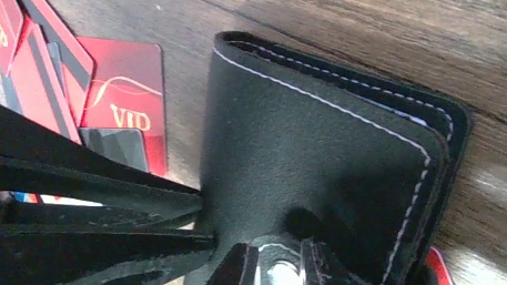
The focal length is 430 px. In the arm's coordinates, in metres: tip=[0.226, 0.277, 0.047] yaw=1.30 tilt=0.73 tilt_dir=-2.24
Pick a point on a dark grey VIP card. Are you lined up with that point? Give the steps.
Dark grey VIP card: pixel (120, 145)
Going straight down, the gripper lands at: (300, 255)
Gap right in the image ~ -0.119 m
Gap up in the image ~ 0.001 m
Image right, in the arm's axes = (cos(yaw), sin(yaw)) = (cos(1.30), sin(1.30)) = (0.267, 0.964)
Image up, in the arm's axes = (-sin(yaw), cos(yaw)) = (-0.964, 0.267)
Move = gap right * image right + gap up * image up = -0.119 * (0.267, 0.964) + 0.001 * (-0.964, 0.267) = (-0.033, -0.114) m
Goal = tip + move = (0.226, 0.277) + (-0.033, -0.114) = (0.193, 0.163) m
Length of the move = sqrt((-0.033)**2 + (-0.114)**2) = 0.119 m
Lined up (within 0.02 m)? 0.119 >= 0.02, so no
